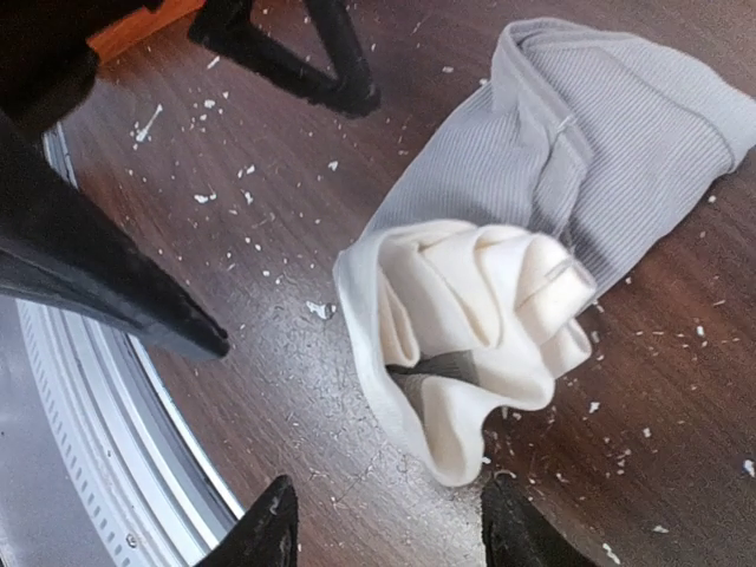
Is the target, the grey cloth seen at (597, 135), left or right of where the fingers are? Right
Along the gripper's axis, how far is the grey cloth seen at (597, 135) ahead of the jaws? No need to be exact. Approx. 8 centimetres
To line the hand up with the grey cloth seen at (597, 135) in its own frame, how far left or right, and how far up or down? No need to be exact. 8 centimetres right, 9 centimetres up
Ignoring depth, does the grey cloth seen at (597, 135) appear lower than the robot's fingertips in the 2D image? No
